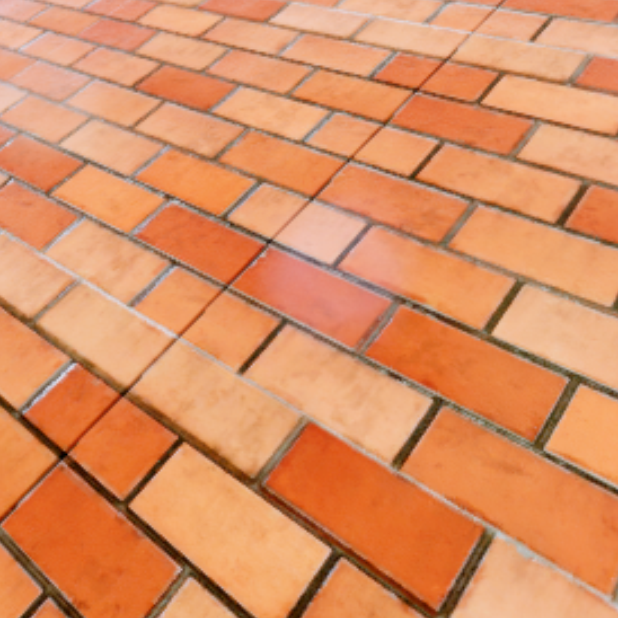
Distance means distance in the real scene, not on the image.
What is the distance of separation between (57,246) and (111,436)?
442 millimetres

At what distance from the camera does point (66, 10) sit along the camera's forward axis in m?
2.00

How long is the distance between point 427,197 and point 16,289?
2.46ft

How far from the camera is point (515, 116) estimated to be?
4.67ft

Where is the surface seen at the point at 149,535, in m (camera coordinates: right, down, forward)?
(-0.21, 0.28, 0.96)

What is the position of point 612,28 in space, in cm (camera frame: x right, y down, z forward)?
(62, -60, 158)

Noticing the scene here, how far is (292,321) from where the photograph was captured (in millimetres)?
1157

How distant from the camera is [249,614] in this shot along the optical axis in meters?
0.90

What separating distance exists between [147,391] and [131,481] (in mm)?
140

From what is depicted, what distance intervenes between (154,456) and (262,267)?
1.21 feet

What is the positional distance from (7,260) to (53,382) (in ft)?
1.07

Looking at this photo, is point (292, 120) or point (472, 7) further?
point (472, 7)

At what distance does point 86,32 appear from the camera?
1.89 metres

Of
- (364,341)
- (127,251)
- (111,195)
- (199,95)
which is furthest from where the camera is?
(199,95)

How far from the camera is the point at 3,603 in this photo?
92cm

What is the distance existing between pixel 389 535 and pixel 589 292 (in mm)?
471

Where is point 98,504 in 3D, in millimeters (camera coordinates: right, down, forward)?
(-287, 256, 989)

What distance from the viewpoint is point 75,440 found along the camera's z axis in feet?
3.45

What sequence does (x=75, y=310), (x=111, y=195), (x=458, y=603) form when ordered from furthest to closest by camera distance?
(x=111, y=195) → (x=75, y=310) → (x=458, y=603)

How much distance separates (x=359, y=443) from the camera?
3.35 feet

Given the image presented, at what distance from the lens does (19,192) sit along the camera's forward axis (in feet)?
4.72

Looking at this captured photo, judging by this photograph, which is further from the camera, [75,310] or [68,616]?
[75,310]

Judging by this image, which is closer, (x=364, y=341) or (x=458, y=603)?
(x=458, y=603)
